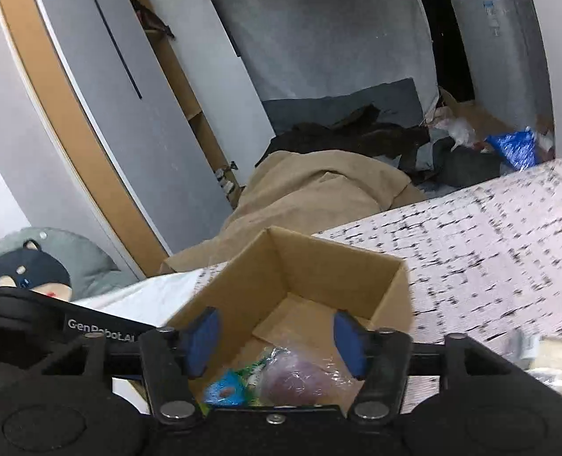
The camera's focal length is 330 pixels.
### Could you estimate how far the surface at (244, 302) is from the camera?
The surface at (244, 302) sits about 337 millimeters away.

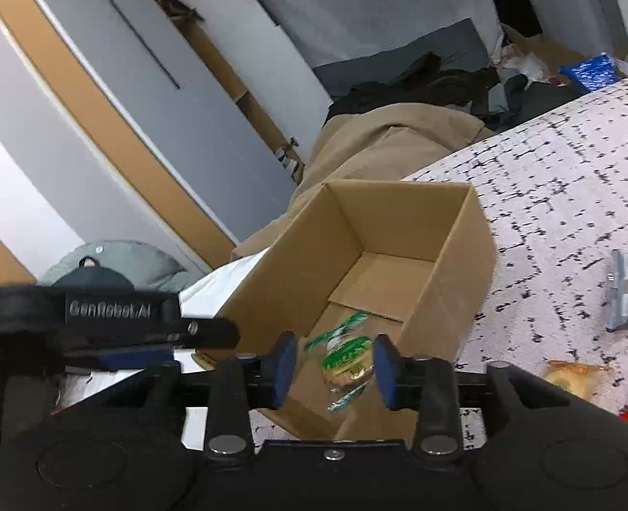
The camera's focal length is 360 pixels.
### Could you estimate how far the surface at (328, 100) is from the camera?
The surface at (328, 100) sits about 1712 millimeters away.

